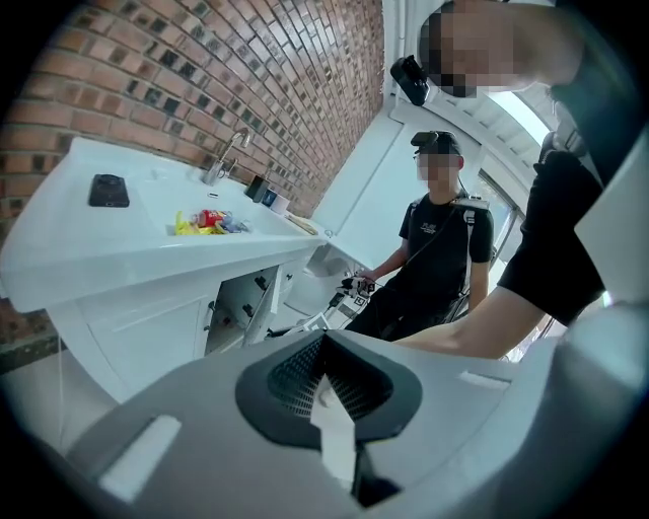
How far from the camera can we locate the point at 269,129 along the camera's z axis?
2.010 feet

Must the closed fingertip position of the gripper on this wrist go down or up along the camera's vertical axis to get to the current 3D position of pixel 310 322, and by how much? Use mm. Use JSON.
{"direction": "down", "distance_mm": 91}

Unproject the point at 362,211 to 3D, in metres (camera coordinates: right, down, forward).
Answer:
(0.436, -0.519, 1.658)

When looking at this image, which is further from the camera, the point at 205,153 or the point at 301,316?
the point at 301,316

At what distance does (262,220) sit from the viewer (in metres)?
0.761

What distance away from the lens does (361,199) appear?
1.644 metres

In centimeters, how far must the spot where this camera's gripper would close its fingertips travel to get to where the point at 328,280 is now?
120.0

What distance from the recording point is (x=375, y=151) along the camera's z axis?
5.012 ft

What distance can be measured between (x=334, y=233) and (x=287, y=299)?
2.964 ft

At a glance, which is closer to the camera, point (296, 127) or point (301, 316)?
point (296, 127)

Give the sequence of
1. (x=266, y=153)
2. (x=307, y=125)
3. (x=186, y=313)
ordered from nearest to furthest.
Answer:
(x=186, y=313)
(x=266, y=153)
(x=307, y=125)

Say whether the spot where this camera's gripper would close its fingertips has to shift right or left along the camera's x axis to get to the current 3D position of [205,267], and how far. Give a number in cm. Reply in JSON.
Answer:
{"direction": "left", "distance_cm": 19.0}

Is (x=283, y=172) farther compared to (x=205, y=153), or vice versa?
(x=283, y=172)

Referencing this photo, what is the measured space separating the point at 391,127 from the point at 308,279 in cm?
200.3

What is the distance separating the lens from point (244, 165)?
65.5 cm

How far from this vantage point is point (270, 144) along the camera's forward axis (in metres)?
0.691

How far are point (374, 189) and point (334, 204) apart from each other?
1.624 ft

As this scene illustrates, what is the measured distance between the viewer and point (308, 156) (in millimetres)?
1042

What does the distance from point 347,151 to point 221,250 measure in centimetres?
179.9

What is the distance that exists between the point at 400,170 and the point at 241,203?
5.455ft

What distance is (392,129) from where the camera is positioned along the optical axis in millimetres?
1427

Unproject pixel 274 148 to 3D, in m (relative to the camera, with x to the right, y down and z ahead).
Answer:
(-0.277, -0.611, 0.731)

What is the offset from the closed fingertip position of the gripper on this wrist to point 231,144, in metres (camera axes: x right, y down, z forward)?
(-0.361, -0.487, 0.346)

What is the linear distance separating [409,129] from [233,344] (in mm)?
2540

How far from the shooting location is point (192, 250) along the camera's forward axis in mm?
165

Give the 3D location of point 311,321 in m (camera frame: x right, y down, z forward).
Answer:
(-0.026, 0.143, 0.322)

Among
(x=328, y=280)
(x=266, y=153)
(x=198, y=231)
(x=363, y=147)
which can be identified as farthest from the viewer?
(x=363, y=147)
